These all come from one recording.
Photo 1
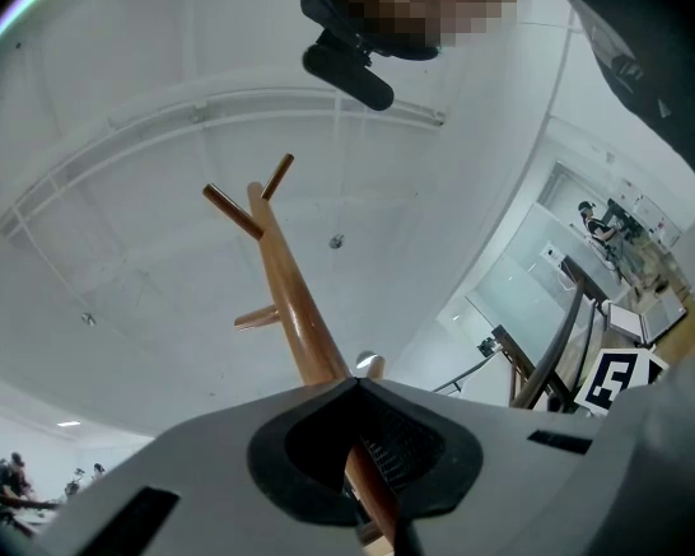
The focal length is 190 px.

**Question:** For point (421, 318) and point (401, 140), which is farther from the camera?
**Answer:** Point (421, 318)

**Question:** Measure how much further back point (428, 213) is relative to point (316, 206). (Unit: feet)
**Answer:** About 1.4 feet

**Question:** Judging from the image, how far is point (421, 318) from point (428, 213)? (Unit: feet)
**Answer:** About 7.0 feet

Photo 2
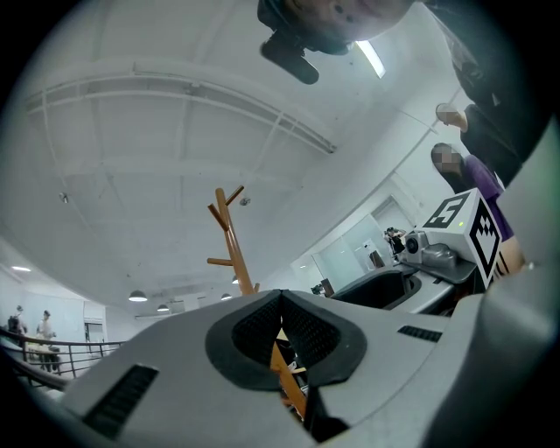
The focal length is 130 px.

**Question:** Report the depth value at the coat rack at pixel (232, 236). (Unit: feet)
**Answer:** About 1.2 feet

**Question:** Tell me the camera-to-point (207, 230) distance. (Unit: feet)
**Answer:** About 10.8 feet

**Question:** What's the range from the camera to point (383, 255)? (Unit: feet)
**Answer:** About 11.3 feet

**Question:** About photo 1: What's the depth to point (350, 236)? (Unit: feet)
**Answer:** About 9.9 feet

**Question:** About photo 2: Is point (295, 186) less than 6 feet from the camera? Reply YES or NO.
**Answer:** NO

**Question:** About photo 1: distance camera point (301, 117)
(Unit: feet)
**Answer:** About 5.3 feet

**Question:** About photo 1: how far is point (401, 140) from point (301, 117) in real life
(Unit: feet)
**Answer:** About 4.4 feet

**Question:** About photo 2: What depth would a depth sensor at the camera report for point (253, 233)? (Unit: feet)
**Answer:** About 13.9 feet

